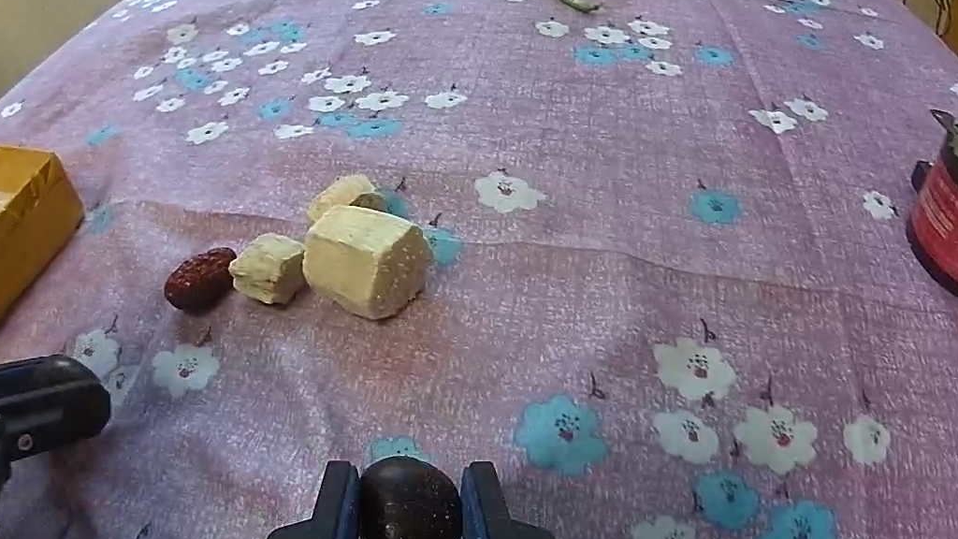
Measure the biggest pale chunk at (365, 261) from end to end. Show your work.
Real span ≈ 4.1 cm
Endpoints: (305, 242), (425, 281)
Apparent span = √((425 − 305)² + (281 − 242)²) = 126 px
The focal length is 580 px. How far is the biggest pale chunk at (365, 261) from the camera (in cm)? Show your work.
Distance from the camera = focal length × real span / apparent span = 580 × 4.1 / 126 = 18.9 cm
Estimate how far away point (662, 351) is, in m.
0.167
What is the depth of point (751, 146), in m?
0.225
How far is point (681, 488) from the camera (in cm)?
13.9
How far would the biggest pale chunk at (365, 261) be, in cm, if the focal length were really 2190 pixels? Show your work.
Distance from the camera = focal length × real span / apparent span = 2190 × 4.1 / 126 = 71.3 cm
